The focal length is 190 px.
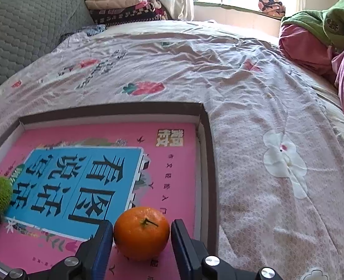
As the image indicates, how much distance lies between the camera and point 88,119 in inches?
9.94

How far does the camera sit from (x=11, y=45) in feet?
2.068

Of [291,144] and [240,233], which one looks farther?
[291,144]

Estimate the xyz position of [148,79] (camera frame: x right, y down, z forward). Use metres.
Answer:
(-0.043, -0.125, 0.370)

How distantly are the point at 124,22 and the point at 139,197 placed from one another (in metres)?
1.830

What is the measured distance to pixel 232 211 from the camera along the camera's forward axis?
15.2 cm

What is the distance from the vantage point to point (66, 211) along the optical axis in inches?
5.78

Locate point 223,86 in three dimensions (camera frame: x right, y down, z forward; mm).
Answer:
(97, -102, 341)

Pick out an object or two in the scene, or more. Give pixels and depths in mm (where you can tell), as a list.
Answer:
- flowered bedsheet (253, 98): 308 mm
- ring (2, 191)
- box (210, 176): 152 mm

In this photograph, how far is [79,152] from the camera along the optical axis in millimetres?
210

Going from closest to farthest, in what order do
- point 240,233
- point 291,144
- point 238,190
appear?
1. point 240,233
2. point 238,190
3. point 291,144

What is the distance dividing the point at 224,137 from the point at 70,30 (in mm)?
1452

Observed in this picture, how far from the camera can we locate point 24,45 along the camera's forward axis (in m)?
0.719

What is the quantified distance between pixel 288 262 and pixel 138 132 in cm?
21.5

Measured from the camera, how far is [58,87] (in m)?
0.378

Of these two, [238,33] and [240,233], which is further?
[238,33]

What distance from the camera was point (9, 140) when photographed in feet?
0.748

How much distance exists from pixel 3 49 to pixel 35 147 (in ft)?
2.826
